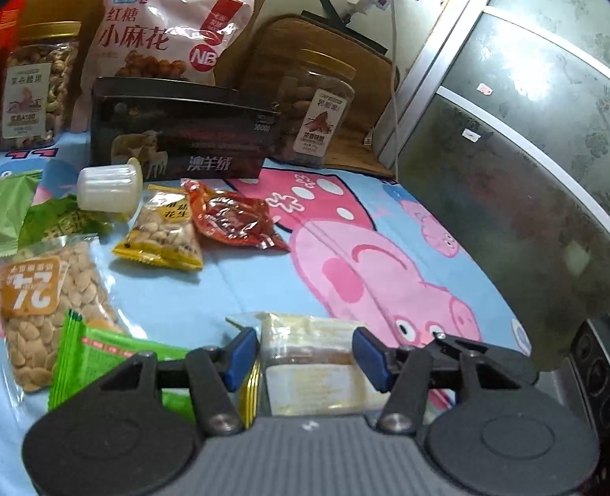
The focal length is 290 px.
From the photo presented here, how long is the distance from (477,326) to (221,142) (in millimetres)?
359

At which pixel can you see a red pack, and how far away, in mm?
[232, 224], 232 mm

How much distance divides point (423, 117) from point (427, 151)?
3.46 inches

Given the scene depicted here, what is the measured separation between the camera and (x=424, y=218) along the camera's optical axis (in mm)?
497

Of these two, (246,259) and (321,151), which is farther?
(321,151)

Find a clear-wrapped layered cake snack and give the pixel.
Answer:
[315, 366]

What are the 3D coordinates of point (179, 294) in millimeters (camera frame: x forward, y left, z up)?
(174, 81, -29)

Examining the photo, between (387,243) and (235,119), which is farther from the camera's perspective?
(387,243)

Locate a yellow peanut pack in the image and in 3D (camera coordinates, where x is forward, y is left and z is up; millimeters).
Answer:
[165,236], at (184, 95, 9)

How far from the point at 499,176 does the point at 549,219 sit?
14.0 centimetres

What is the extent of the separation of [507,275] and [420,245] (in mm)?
280

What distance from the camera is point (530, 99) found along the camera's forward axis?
406mm

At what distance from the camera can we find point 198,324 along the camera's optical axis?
16.4 centimetres

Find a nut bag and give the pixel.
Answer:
(47, 307)

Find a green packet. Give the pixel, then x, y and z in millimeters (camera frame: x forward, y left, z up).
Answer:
[102, 358], at (102, 91, -48)

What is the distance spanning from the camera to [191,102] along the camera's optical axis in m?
0.23

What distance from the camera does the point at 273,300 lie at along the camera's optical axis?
20.4 centimetres

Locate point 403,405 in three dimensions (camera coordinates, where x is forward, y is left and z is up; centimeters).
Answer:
(6.3, -2.5, -3.9)

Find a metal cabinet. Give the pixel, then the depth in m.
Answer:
[520, 173], 0.458 m

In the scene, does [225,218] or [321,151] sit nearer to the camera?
[225,218]

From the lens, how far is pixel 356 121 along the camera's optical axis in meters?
0.63

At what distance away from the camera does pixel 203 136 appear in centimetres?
26.3

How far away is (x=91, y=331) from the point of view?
0.10 m
